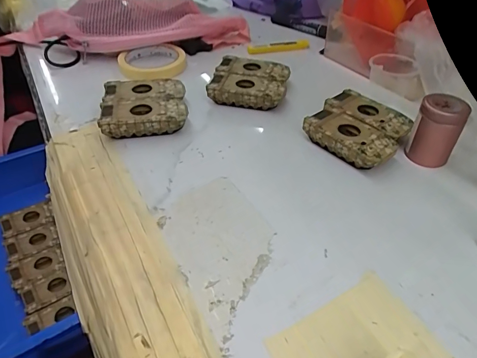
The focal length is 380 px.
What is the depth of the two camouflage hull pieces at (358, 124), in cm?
42.9
